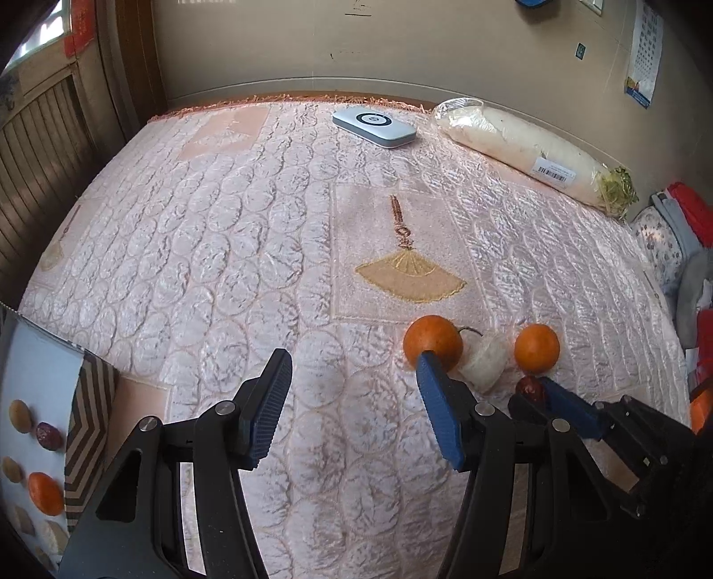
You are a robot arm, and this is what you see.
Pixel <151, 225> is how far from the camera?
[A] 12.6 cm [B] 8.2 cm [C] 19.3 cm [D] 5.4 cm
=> [C] 19.3 cm
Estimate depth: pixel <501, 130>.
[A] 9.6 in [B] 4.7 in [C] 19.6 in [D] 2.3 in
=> [A] 9.6 in
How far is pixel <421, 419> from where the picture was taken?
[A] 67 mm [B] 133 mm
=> [B] 133 mm
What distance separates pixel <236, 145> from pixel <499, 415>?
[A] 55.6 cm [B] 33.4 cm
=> [B] 33.4 cm
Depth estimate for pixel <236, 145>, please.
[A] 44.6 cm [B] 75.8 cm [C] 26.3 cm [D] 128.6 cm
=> [C] 26.3 cm
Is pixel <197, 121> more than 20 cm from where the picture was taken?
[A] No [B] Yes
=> [B] Yes
